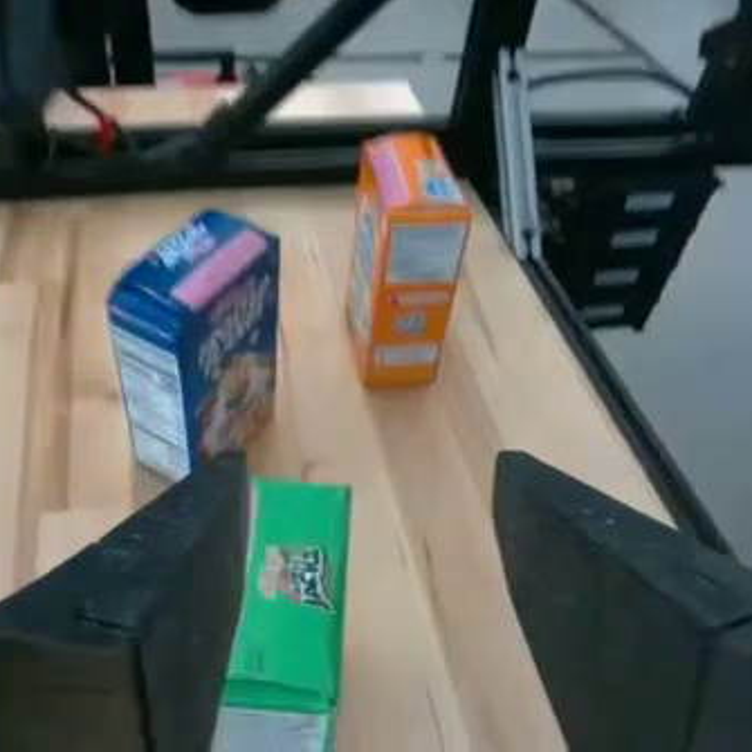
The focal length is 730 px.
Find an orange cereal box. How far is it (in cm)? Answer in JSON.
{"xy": [414, 212], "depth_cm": 35.0}
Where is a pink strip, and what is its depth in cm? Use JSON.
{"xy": [227, 261], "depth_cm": 30.9}
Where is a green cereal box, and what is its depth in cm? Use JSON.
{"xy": [283, 676], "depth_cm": 18.8}
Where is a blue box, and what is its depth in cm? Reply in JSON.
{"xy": [194, 306], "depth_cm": 29.0}
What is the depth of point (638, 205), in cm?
64.2
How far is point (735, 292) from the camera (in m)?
1.949
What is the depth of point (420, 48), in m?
3.014
